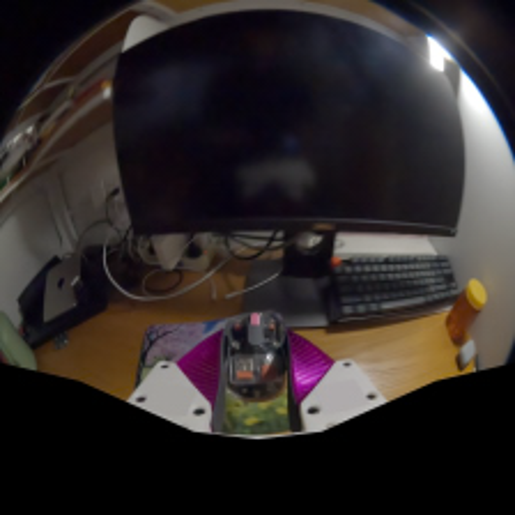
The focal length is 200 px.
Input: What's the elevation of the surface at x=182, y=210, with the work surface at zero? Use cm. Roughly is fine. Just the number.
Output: 21
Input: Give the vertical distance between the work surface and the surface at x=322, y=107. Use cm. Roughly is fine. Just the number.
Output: 33
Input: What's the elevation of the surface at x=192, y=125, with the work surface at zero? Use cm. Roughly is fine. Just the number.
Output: 32
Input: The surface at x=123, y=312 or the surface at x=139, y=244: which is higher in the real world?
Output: surface at x=139, y=244
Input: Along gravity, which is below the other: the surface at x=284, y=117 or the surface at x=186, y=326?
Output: surface at x=186, y=326
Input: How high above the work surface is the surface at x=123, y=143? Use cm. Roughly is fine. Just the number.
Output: 32
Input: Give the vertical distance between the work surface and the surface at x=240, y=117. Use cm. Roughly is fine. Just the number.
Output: 32
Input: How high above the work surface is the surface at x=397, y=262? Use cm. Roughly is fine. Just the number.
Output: 7
